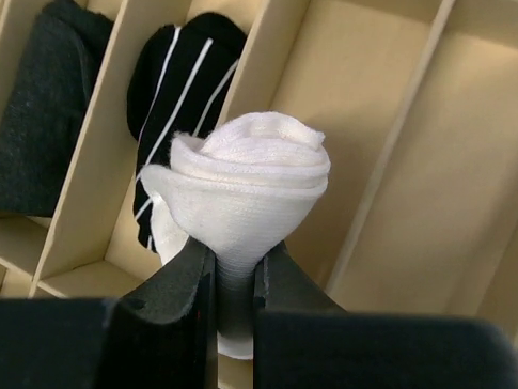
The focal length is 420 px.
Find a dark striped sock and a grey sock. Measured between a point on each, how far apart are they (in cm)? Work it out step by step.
Dark striped sock: pixel (173, 81), depth ≈ 16.8 cm
Grey sock: pixel (40, 113), depth ≈ 18.2 cm
Gap across the image ≈ 6.2 cm
Depth gap = 18.2 − 16.8 = 1.4 cm
Straight-line distance = √(gap across the image² + depth gap²) = √(6.2² + 1.4²) = 6.4 cm
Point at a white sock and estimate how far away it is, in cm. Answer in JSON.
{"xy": [242, 177], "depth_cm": 10.5}
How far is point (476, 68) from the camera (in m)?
0.169
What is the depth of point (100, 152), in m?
0.185
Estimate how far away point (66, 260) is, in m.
0.191
